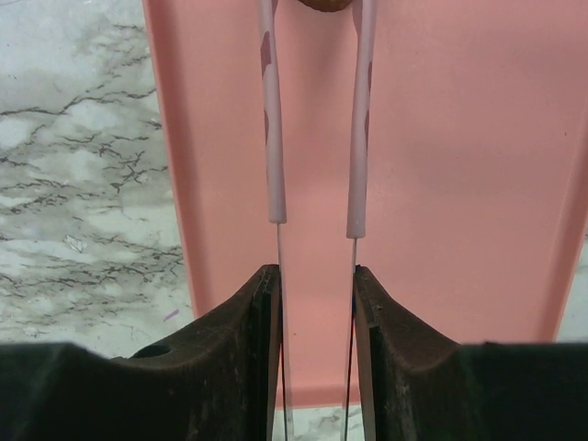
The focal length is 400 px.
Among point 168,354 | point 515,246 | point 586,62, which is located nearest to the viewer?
point 168,354

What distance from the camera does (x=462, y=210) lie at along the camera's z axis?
0.21m

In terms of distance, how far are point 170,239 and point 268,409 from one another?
13.8cm

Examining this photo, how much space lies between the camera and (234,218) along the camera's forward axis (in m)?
0.22

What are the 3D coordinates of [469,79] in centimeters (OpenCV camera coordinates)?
(8.6, -6.9, 18.8)

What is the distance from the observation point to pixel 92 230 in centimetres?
22.4

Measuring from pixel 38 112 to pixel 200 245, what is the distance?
0.324 ft

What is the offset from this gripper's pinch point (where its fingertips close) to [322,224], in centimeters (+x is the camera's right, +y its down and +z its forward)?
(0.7, -1.8, 7.0)

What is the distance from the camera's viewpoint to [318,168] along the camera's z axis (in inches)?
8.13

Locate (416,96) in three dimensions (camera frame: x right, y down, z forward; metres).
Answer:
(0.061, -0.061, 0.192)

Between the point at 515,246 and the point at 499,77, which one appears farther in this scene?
the point at 515,246

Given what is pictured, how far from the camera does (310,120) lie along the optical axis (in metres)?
0.20

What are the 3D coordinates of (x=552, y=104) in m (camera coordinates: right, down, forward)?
(0.132, -0.060, 0.191)

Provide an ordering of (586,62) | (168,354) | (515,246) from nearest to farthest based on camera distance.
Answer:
1. (168,354)
2. (586,62)
3. (515,246)

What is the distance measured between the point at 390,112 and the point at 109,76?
0.13m

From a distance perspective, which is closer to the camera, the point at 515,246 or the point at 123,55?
the point at 123,55

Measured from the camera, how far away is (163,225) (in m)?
0.22

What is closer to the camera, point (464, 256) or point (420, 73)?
point (420, 73)

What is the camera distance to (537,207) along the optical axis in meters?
0.21

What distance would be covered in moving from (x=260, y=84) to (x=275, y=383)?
13.4 centimetres

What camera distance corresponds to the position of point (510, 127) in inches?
7.74

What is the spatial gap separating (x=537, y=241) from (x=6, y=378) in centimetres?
25.1

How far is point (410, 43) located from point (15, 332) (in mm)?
273

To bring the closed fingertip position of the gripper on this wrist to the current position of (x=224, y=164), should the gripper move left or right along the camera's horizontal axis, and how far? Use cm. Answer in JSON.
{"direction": "left", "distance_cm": 4.4}

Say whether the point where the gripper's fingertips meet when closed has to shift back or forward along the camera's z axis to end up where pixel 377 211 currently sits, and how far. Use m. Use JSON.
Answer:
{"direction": "forward", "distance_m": 0.067}

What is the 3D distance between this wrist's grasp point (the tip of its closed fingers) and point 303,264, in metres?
0.08

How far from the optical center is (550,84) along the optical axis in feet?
0.62
